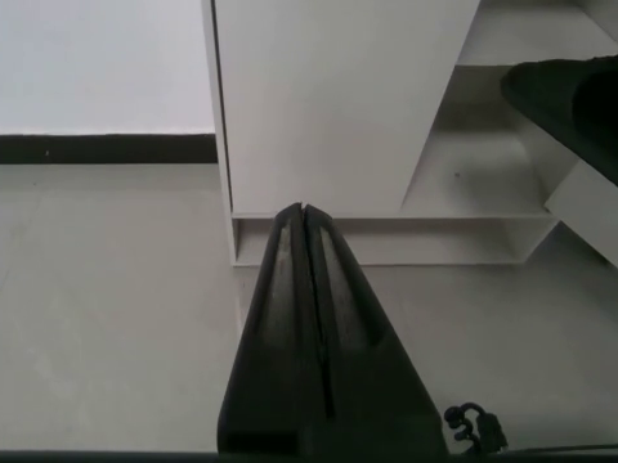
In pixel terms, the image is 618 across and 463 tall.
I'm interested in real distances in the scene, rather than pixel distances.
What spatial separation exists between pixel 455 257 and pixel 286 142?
326 millimetres

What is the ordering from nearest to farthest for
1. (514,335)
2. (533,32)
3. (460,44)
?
(460,44) → (533,32) → (514,335)

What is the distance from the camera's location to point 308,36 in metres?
0.334

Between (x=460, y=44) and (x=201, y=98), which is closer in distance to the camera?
(x=460, y=44)

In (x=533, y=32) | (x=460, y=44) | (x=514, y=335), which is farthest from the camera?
(x=514, y=335)

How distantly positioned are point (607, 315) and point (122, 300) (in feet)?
2.104

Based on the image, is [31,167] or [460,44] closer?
[460,44]

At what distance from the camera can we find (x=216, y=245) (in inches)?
23.11

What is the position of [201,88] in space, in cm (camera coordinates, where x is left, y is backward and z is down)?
(15.6, -58.8, -20.6)

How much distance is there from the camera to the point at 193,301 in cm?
53.3

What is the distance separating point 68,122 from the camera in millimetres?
596

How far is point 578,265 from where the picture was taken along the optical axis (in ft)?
2.088

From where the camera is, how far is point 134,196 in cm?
62.0

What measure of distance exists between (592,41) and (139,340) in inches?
23.17

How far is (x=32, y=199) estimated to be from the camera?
59.6 cm

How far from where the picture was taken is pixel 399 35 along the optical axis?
13.50 inches

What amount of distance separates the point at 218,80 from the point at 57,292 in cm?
36.9

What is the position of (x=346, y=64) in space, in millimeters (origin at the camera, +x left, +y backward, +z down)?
(-30, -357, -140)

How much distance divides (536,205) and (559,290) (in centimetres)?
15.9

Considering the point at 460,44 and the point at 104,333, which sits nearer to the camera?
the point at 460,44

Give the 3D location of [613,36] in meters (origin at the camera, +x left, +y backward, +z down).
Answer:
(-0.299, -0.443, -0.193)

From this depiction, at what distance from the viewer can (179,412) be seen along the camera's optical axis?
1.483 feet

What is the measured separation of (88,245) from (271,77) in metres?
0.380
